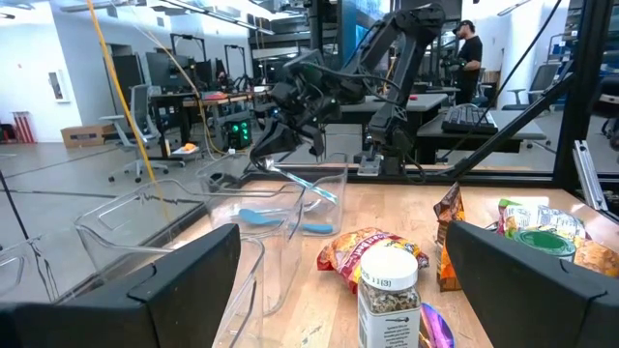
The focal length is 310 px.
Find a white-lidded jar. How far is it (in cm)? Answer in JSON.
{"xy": [390, 300], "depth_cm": 24.0}
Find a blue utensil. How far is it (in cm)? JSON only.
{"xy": [250, 216], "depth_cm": 57.5}
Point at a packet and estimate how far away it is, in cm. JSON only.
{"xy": [342, 251], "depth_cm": 41.0}
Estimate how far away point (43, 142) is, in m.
5.51
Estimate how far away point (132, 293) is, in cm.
6.0
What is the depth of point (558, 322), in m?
0.06
